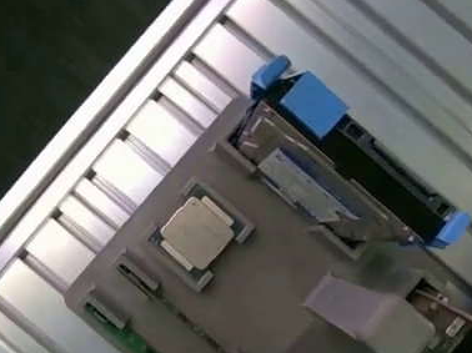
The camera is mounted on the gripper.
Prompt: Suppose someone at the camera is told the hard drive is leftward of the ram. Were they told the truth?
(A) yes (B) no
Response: B

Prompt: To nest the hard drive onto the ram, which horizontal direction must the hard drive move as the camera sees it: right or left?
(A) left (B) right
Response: A

